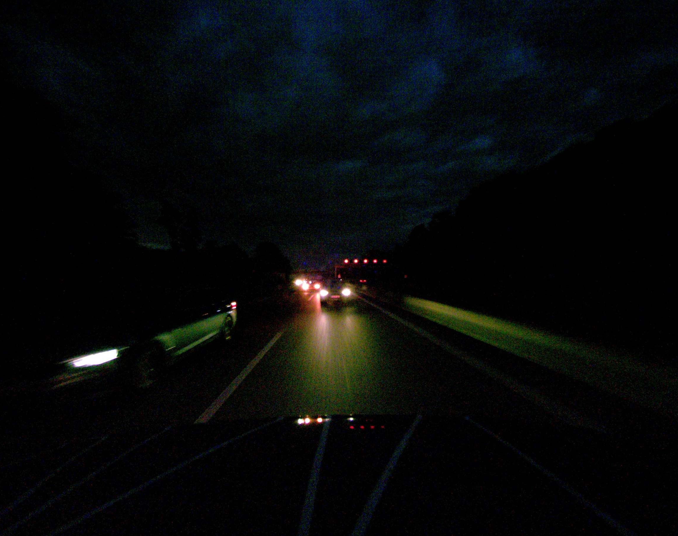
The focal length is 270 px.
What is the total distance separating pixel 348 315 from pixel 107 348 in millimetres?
9309

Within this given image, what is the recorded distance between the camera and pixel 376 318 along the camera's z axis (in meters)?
10.7

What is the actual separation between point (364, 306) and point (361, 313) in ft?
8.81

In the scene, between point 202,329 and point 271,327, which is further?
point 271,327

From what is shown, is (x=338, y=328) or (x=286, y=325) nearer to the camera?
(x=338, y=328)

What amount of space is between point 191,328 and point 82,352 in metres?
1.67

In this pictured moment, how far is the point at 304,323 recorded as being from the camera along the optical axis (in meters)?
9.71

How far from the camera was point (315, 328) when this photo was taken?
8905 millimetres

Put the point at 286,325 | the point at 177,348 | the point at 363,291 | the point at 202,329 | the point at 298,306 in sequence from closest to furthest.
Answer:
the point at 177,348 → the point at 202,329 → the point at 286,325 → the point at 298,306 → the point at 363,291

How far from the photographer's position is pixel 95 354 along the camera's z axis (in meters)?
3.26

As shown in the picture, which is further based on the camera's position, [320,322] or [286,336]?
[320,322]

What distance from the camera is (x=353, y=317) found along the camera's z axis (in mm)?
10907

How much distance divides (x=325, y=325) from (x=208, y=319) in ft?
14.5

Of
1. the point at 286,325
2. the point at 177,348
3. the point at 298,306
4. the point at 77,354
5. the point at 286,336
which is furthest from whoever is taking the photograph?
the point at 298,306

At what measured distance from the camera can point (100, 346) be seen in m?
3.44

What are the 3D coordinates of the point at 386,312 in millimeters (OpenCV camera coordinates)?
(2186, 2071, 12385)

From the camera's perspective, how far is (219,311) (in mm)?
6222

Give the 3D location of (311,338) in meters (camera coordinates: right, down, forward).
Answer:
(-0.77, 1.99, 7.49)

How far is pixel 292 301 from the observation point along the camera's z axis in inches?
771

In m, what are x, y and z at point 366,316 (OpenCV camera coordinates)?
(1.18, 2.07, 11.30)

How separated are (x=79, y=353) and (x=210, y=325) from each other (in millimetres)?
2428

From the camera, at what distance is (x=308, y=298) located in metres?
22.4

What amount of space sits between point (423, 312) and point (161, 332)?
863cm
